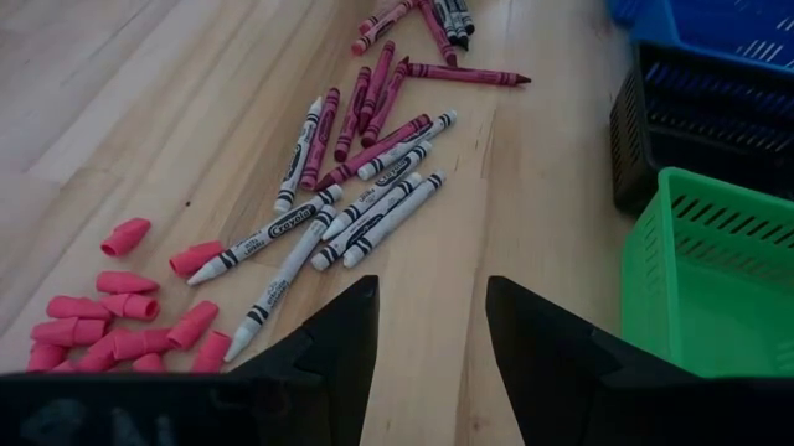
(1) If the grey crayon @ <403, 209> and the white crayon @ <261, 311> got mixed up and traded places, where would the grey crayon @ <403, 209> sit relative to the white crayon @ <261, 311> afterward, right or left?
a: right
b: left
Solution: b: left
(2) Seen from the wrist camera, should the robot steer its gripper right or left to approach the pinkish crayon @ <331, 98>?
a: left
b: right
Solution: a: left
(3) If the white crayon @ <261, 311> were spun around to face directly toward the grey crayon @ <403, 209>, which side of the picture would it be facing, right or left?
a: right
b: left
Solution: a: right
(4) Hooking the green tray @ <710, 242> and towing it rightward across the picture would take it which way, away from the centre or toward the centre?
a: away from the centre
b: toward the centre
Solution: a: away from the centre
